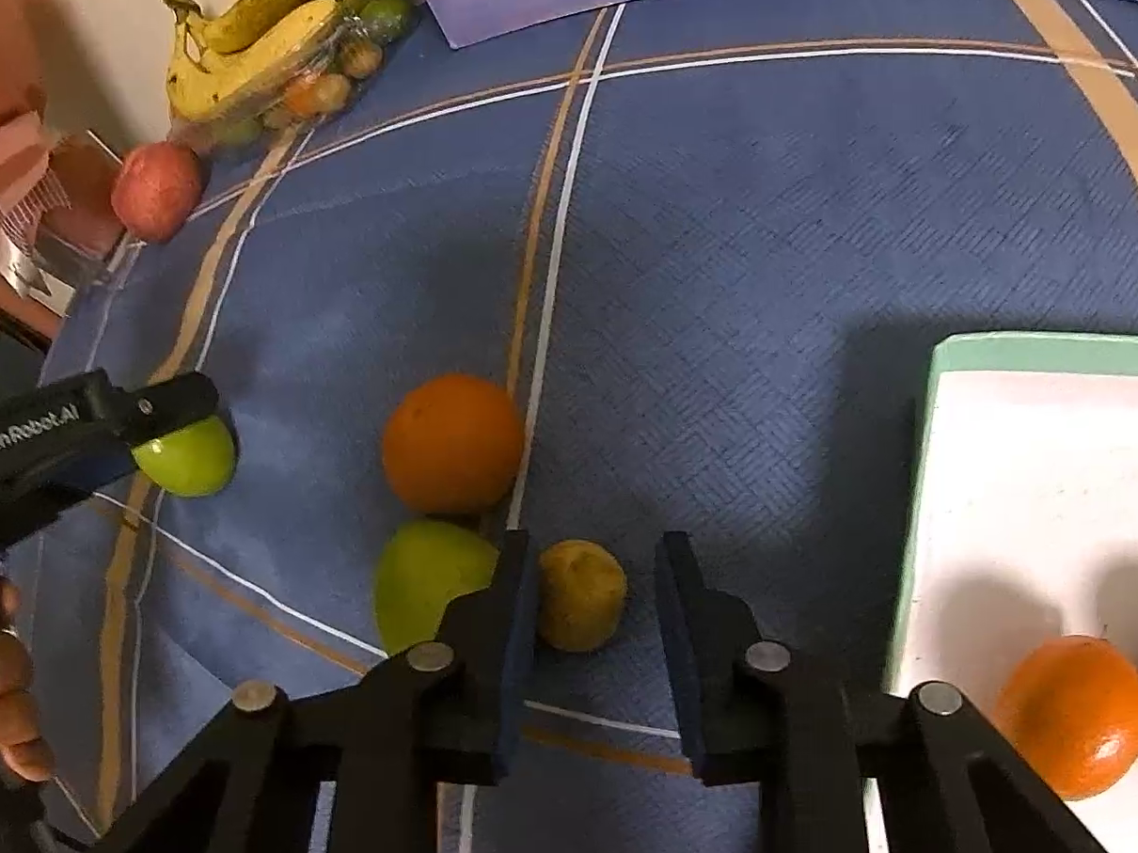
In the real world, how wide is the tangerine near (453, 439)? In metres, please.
approx. 0.037 m
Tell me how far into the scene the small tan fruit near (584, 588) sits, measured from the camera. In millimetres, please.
approx. 123 mm
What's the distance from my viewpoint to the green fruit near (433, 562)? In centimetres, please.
approx. 12.5 cm
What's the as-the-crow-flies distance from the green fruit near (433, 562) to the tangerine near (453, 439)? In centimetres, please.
approx. 3.1 cm
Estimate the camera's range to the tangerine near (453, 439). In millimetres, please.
approx. 139 mm
